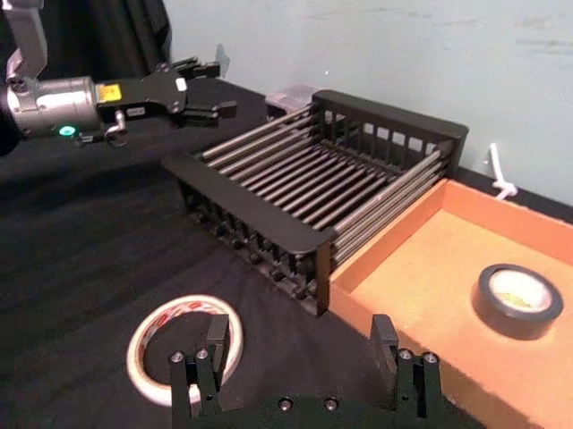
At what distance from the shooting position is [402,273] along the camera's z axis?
0.337 meters

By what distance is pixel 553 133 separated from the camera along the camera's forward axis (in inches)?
15.36

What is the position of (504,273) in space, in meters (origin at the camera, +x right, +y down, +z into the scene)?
(0.184, 0.046, 0.298)

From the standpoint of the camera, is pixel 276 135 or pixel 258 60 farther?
pixel 258 60

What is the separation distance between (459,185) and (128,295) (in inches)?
14.18

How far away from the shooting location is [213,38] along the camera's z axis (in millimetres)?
838

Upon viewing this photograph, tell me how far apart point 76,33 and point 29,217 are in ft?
2.369

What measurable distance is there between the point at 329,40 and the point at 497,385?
1.758ft

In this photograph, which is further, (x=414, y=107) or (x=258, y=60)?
(x=258, y=60)

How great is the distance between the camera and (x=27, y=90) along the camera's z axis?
0.352m

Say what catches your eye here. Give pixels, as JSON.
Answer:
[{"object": "ring", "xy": [183, 343]}]

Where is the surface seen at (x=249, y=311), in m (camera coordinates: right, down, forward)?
(-0.035, 0.083, 0.317)

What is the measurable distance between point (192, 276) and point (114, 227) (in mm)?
145

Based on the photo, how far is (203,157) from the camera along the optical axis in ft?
1.300

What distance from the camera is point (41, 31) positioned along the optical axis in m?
0.322

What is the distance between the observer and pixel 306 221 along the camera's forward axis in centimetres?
39.6

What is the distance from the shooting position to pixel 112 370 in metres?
0.280

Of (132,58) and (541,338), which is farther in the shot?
(132,58)
